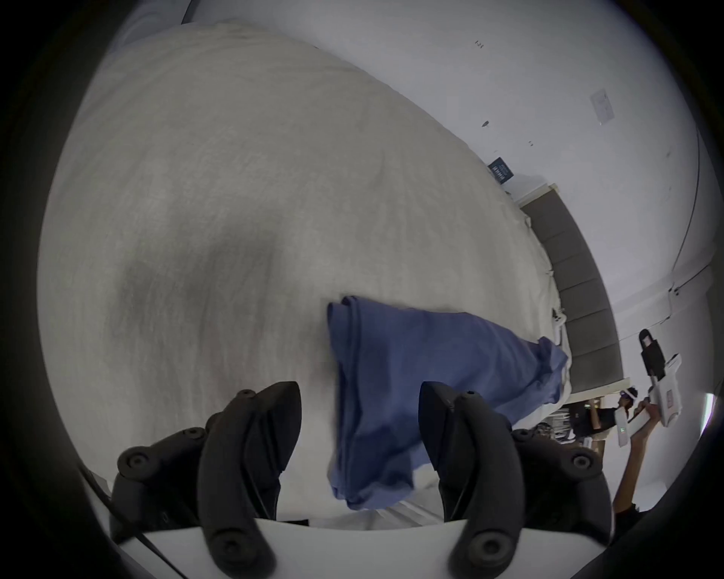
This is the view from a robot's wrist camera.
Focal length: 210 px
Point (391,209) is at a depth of 22.4 centimetres.
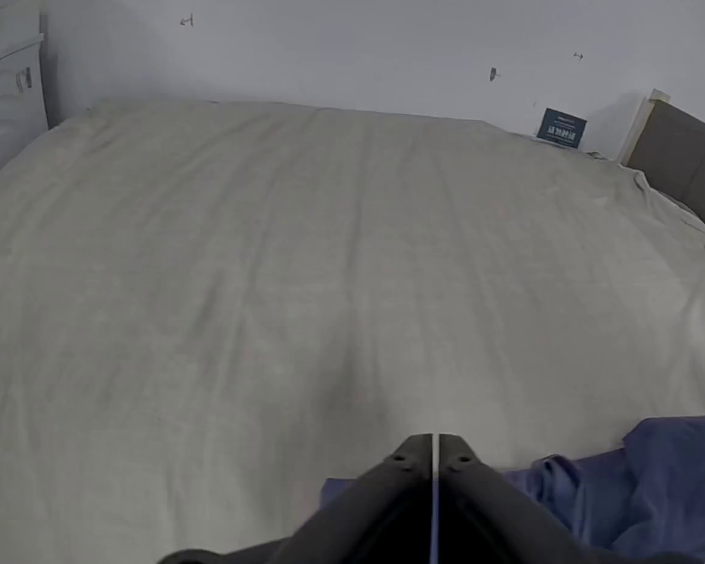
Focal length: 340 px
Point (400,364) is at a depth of 30.7 centimetres.
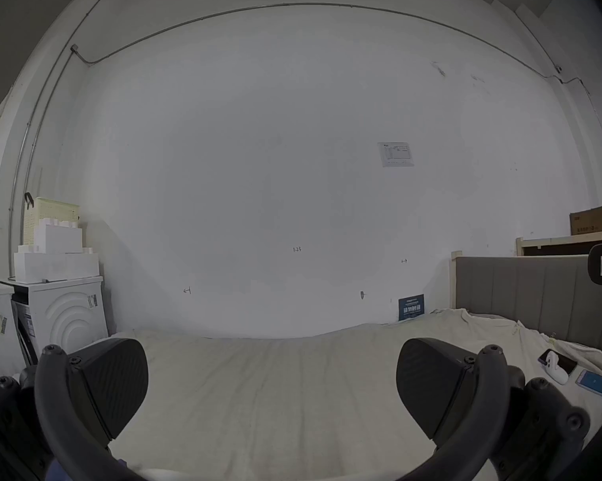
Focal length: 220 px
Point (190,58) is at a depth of 122.3 centimetres.
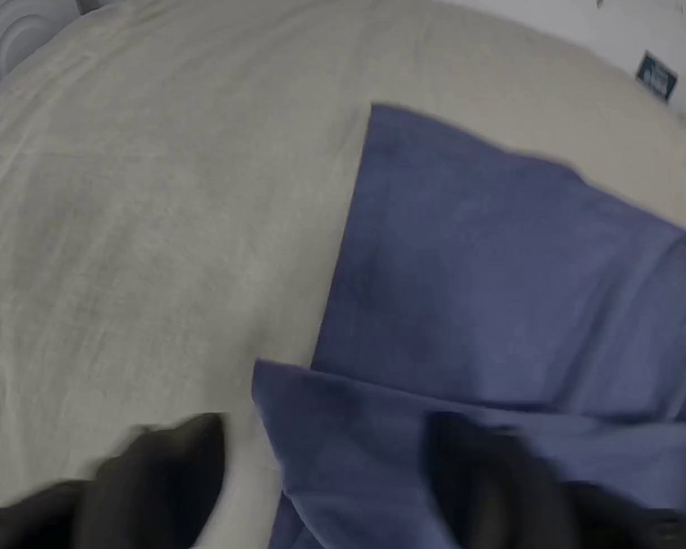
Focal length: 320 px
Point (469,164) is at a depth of 21.5 centimetres.
